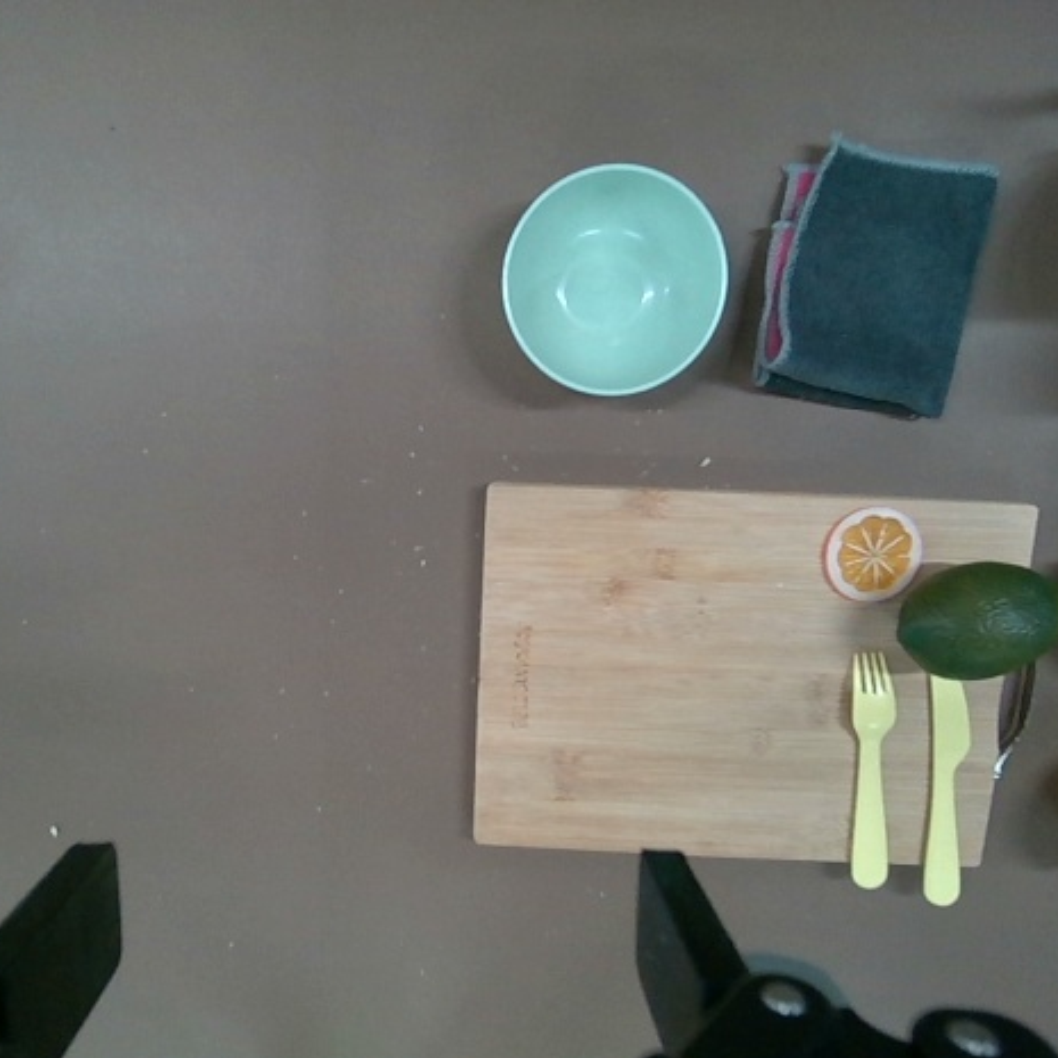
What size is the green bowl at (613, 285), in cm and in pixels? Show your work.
Physical size ≈ 12.0 cm
Edges: (615, 164), (615, 394)
Size in the image = 394 - 164 = 230 px
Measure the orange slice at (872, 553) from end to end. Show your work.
Physical size ≈ 5.7 cm
Edges: (823, 562), (920, 546)
Size in the image = √((920 - 823)² + (562 - 546)²) = 98 px
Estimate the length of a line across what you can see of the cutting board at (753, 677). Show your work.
Physical size ≈ 23.7 cm
Edges: (745, 857), (762, 494)
Size in the image = √((762 - 745)² + (857 - 494)²) = 363 px
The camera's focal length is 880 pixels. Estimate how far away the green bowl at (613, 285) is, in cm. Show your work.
Depth = focal length × physical size / size in the image = 880 × 12.0 / 230 = 45.9 cm
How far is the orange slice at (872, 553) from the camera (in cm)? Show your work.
Depth = focal length × physical size / size in the image = 880 × 5.7 / 98 = 51.2 cm
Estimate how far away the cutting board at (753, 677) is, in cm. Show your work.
Depth = focal length × physical size / size in the image = 880 × 23.7 / 363 = 57.5 cm
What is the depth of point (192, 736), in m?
0.591
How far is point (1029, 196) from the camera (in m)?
0.500
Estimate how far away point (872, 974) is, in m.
0.596
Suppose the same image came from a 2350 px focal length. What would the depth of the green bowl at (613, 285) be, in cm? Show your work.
Depth = focal length × physical size / size in the image = 2350 × 12.0 / 230 = 122.6 cm
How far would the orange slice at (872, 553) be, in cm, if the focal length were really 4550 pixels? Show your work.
Depth = focal length × physical size / size in the image = 4550 × 5.7 / 98 = 264.6 cm
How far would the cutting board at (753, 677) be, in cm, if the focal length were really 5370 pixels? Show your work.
Depth = focal length × physical size / size in the image = 5370 × 23.7 / 363 = 350.6 cm
